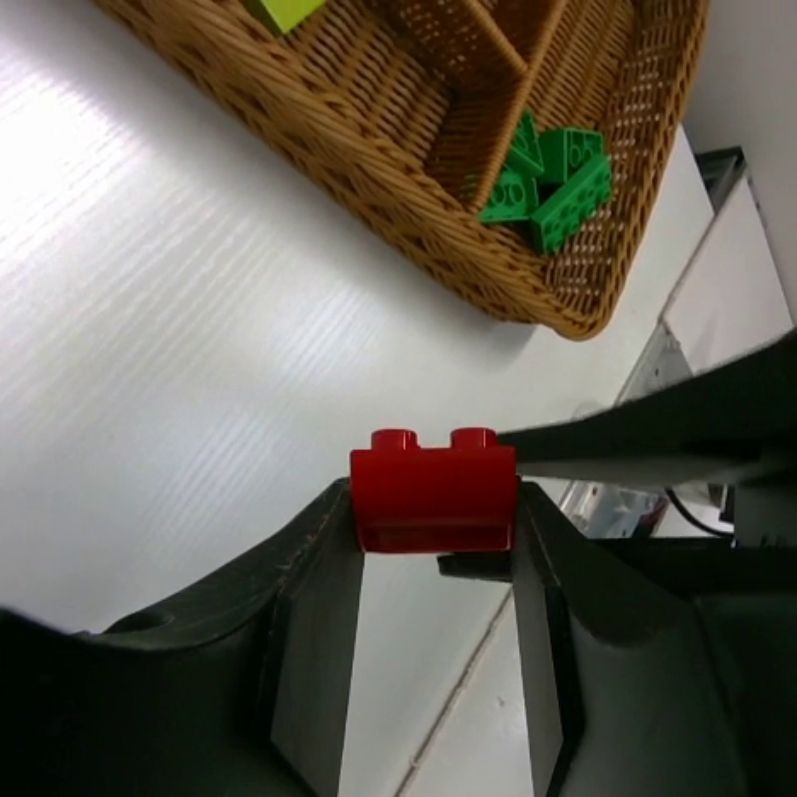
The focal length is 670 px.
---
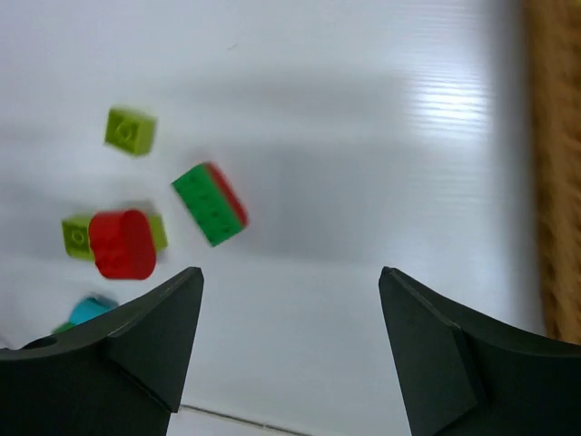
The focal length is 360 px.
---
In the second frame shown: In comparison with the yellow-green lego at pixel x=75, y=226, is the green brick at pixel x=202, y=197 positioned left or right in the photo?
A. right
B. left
A.
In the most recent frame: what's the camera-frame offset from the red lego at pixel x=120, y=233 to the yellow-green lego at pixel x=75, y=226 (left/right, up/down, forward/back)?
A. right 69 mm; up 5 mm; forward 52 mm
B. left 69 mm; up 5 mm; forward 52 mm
B.
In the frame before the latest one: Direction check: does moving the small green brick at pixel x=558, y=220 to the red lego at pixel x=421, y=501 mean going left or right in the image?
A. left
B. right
A.
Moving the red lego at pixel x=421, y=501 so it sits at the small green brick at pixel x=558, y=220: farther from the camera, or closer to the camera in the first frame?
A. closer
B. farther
B.
